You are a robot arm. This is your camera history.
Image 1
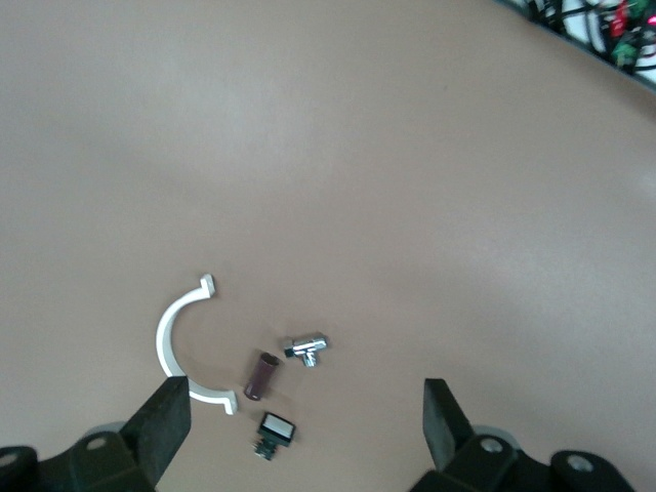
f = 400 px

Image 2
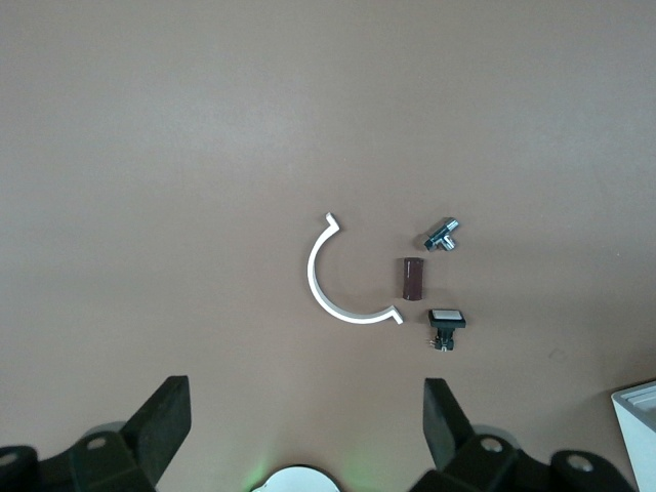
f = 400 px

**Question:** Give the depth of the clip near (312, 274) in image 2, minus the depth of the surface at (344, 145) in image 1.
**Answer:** 8.1 centimeters.

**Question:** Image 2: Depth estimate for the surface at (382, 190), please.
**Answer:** Approximately 59.2 centimeters.

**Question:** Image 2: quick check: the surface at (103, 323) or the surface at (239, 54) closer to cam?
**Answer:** The surface at (239, 54).

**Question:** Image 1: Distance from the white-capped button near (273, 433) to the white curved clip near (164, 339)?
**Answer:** Approximately 20.1 centimeters.

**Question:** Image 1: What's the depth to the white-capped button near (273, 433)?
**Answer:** Approximately 55.0 centimeters.

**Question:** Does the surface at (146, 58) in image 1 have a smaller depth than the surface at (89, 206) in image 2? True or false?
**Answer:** True.

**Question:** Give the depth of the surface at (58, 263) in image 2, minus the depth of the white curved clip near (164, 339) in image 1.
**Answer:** 9.4 centimeters.

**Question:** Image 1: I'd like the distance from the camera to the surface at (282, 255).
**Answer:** Approximately 54.8 centimeters.

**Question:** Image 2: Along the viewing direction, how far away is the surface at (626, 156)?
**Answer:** Approximately 55.7 centimeters.

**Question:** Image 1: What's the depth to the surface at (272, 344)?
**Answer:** Approximately 56.6 centimeters.

